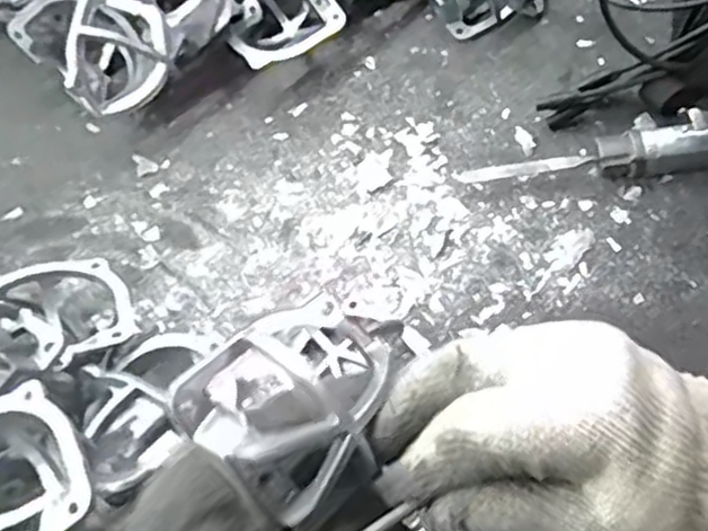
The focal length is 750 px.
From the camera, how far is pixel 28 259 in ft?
1.87

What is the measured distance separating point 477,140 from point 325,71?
0.13m

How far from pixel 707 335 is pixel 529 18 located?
0.910 feet

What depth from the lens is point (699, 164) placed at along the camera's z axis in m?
0.47

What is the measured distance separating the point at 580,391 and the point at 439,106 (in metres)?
0.33

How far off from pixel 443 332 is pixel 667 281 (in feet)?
0.49

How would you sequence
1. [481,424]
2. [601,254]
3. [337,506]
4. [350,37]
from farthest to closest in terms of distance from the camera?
[350,37] → [601,254] → [337,506] → [481,424]

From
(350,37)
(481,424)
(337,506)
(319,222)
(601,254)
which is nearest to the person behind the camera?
(481,424)

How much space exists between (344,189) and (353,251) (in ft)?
0.16

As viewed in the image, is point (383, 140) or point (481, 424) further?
point (383, 140)

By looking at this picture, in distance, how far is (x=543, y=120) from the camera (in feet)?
1.70

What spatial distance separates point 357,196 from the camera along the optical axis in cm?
53.1

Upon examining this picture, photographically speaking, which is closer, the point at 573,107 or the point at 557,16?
the point at 573,107

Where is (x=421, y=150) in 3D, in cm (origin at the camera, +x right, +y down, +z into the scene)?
(4.9, -8.2, 53.5)

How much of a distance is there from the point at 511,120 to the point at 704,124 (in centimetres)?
13.8

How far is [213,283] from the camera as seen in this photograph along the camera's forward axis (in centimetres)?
53.1

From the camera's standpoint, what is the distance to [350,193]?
53.3 cm

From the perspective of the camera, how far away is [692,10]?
0.47 m

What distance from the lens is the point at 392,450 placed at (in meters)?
0.29

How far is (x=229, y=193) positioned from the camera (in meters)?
0.56

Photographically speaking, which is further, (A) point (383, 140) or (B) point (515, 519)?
(A) point (383, 140)

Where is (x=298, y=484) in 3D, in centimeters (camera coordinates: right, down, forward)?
(-1.8, 7.8, 29.0)

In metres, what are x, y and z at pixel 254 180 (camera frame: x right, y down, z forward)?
(-0.066, -0.061, 0.555)
